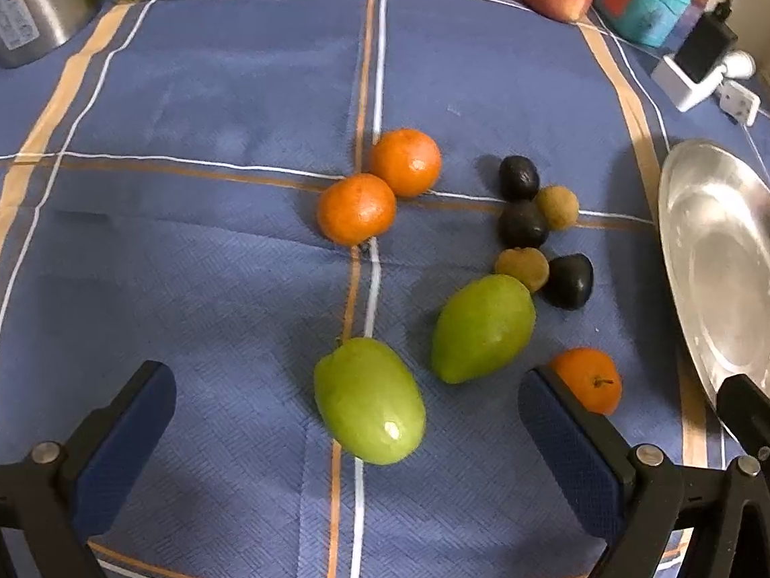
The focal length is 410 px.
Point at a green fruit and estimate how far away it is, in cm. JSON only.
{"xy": [368, 397], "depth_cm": 14.1}
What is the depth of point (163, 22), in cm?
28.0
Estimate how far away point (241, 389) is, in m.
0.17
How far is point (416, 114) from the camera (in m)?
0.24
